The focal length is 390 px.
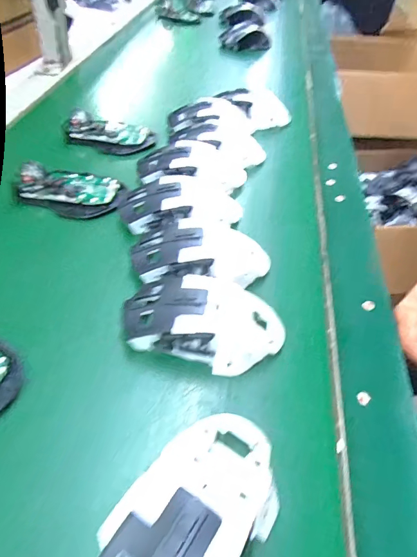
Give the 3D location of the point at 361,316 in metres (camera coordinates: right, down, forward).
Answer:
(0.124, 0.031, 0.312)

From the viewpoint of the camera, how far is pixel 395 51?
4.794ft

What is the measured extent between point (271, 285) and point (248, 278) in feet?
0.07

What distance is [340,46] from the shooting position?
141.4 centimetres

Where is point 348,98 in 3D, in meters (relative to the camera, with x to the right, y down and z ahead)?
(0.408, -0.525, 1.126)

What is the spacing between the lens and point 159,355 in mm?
278

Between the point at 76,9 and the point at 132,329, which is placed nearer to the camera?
the point at 132,329

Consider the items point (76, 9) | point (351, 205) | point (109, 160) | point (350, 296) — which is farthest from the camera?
point (76, 9)

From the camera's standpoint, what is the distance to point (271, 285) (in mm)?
327

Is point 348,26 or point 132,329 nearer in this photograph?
point 132,329

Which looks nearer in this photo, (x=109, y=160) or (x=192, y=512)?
(x=192, y=512)

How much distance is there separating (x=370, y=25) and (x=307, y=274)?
1.82 metres

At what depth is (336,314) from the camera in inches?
12.38

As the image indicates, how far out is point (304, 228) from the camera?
0.39m

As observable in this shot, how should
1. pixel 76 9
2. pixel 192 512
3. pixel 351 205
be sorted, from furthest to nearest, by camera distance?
1. pixel 76 9
2. pixel 351 205
3. pixel 192 512

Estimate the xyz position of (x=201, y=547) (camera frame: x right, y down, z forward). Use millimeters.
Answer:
(-3, 118, 170)

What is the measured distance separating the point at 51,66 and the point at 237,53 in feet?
1.22

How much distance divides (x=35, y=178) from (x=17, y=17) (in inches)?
15.15

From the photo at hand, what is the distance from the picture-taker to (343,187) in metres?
0.44

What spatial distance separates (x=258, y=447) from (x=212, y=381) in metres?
0.06

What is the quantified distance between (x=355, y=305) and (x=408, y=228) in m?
0.75

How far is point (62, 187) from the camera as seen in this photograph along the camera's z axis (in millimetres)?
392

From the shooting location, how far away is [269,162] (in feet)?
1.55
